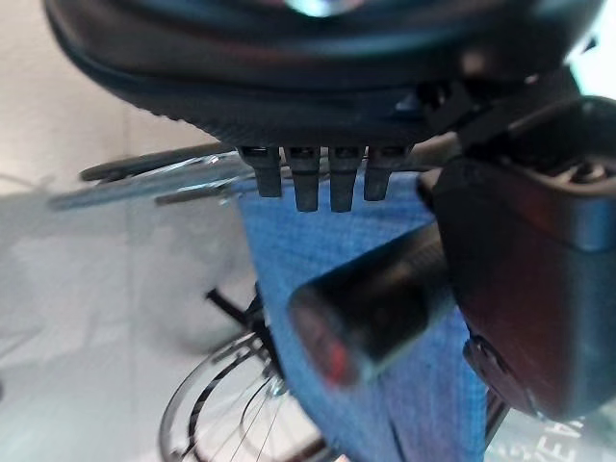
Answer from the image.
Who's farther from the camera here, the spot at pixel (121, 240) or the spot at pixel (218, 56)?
The spot at pixel (121, 240)
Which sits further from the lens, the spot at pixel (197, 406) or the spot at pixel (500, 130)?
The spot at pixel (197, 406)
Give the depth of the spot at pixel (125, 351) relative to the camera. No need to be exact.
~26 inches
